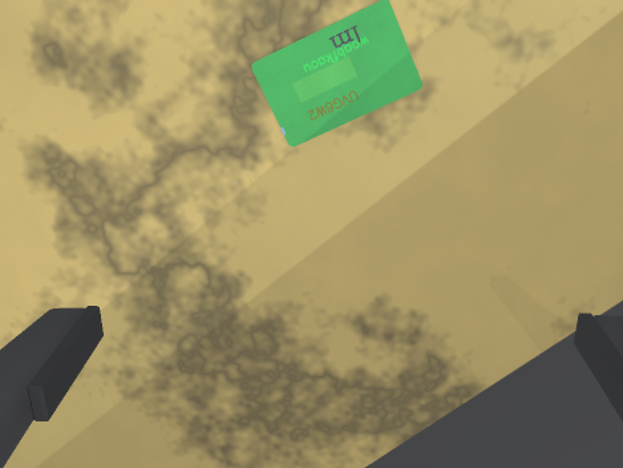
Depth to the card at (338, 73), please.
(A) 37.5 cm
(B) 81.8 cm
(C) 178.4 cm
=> (A) 37.5 cm
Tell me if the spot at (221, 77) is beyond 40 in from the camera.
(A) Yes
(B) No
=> (B) No
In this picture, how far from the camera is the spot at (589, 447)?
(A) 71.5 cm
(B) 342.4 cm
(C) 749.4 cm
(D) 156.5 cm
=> (A) 71.5 cm
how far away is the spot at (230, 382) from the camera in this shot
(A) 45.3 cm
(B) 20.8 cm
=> (A) 45.3 cm
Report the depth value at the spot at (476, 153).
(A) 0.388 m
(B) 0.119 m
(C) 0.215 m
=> (A) 0.388 m
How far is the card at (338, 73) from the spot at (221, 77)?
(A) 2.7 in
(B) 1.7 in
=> (A) 2.7 in
